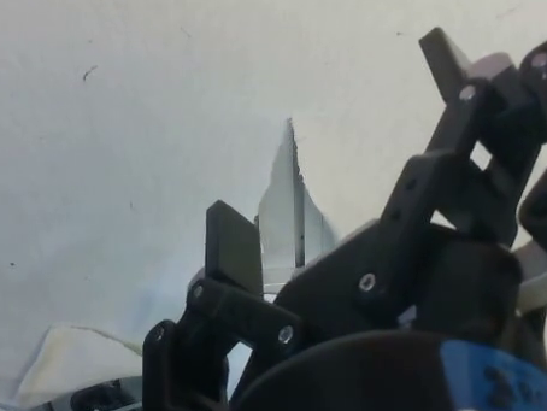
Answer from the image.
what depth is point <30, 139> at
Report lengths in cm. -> Its depth is about 57.2 centimeters.
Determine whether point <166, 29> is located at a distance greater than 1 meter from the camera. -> no
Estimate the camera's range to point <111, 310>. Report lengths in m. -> 0.696 meters, roughly.
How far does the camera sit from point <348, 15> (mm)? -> Around 524 millimeters.
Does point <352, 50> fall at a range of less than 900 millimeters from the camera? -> yes
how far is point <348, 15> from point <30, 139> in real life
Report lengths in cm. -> Around 26.0 centimeters.
